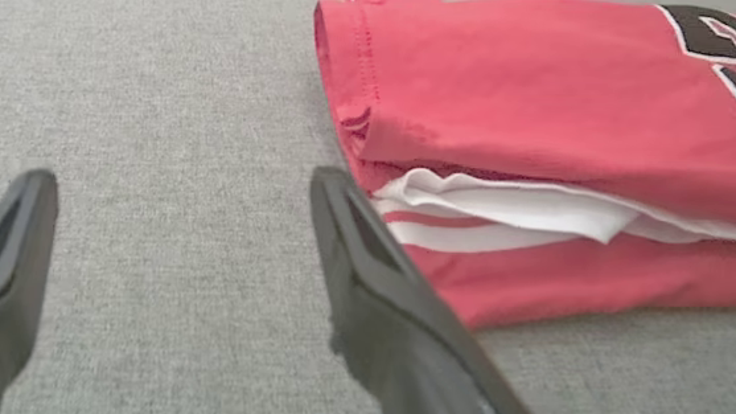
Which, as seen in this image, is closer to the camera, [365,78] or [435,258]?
[435,258]

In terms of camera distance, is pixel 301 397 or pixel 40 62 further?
pixel 40 62

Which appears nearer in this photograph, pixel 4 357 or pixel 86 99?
pixel 4 357

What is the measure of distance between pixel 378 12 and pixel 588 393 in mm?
154

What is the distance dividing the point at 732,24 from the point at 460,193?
0.580 feet

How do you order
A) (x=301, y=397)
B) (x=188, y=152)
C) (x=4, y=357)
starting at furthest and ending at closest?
1. (x=188, y=152)
2. (x=301, y=397)
3. (x=4, y=357)

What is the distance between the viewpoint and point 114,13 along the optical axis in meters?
0.315

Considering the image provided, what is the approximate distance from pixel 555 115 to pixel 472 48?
0.132 feet

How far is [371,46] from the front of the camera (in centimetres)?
25.8

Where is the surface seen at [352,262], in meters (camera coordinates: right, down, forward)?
(-0.002, 0.007, 0.088)

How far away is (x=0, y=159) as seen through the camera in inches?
8.29

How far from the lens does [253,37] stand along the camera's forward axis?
314mm

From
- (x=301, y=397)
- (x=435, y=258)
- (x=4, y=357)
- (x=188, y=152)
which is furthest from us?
(x=188, y=152)

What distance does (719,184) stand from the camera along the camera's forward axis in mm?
227

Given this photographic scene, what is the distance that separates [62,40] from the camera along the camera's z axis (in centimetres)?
28.1

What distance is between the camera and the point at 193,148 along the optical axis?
0.237 meters

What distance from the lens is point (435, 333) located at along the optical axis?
0.255 feet

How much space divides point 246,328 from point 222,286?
0.016 m

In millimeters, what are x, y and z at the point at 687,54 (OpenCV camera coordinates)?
(119, -59, 280)

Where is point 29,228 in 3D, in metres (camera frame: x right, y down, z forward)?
(-0.046, 0.004, 0.081)

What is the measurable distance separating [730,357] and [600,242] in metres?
0.047

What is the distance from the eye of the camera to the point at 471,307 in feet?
0.664
